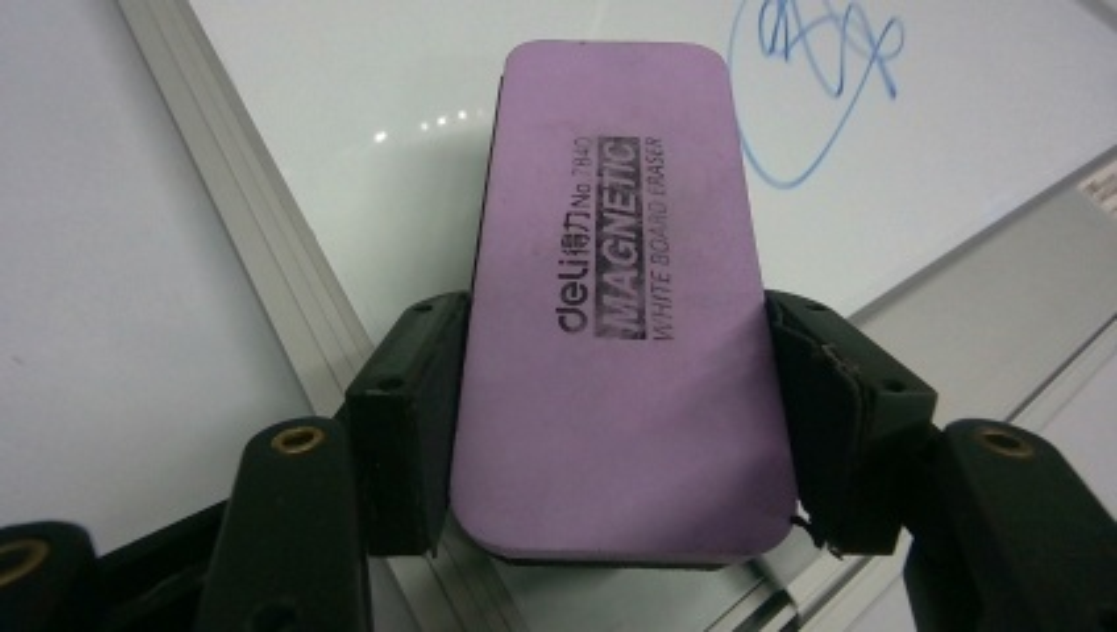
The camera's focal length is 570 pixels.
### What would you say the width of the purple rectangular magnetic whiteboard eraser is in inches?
~1.8 inches.

